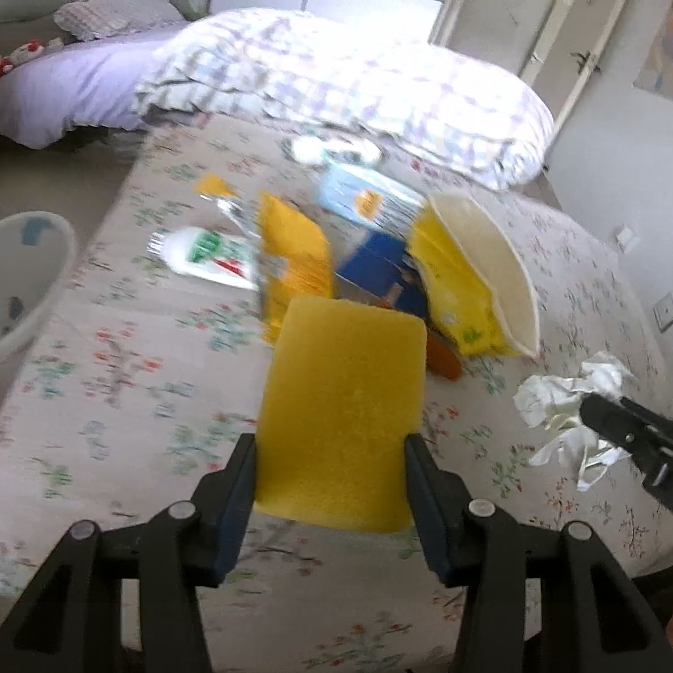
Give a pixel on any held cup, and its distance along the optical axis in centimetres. Not in view.
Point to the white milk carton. Not visible.
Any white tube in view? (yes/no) Yes.
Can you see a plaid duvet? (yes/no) Yes.
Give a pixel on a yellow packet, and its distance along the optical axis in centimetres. <294, 250>, 23.0 cm
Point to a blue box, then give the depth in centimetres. <379, 267>, 26.1 cm
